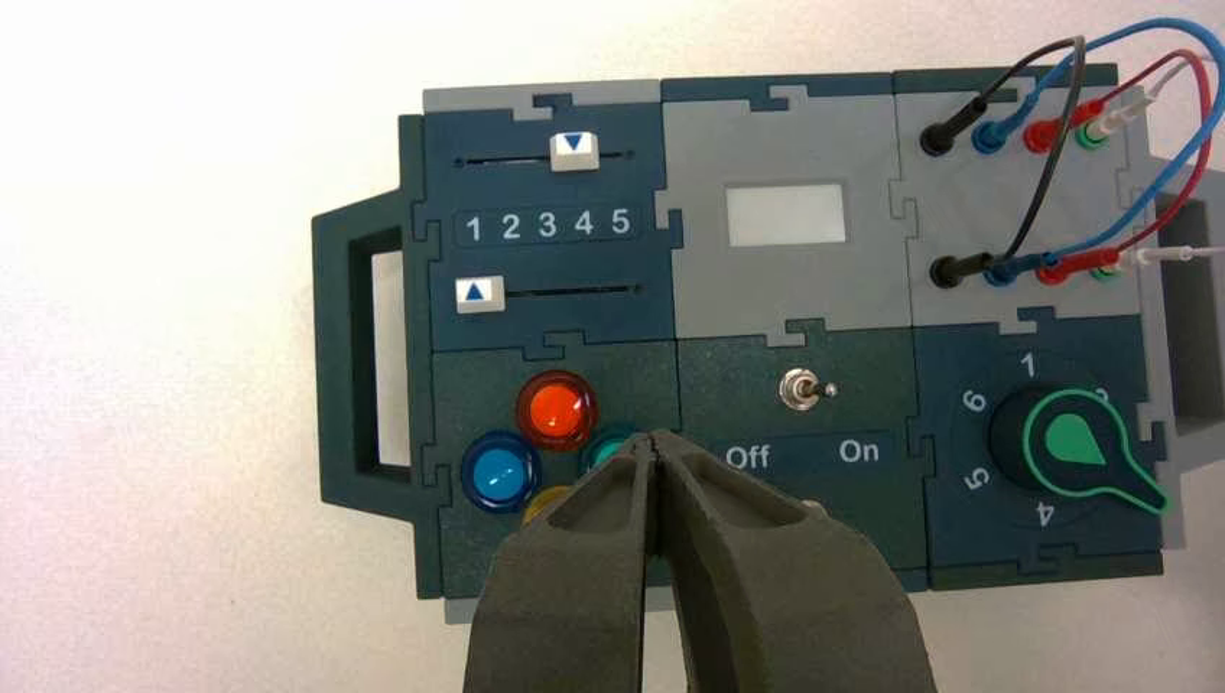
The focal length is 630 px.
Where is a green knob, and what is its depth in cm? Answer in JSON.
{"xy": [1076, 445], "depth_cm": 23.7}
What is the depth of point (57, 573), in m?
0.330
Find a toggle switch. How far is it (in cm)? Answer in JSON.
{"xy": [798, 390], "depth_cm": 25.6}
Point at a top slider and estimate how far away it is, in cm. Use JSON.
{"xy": [572, 150], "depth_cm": 24.6}
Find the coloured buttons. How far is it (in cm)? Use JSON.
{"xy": [558, 409], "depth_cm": 24.4}
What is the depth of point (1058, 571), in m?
0.256
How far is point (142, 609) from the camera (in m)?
0.330
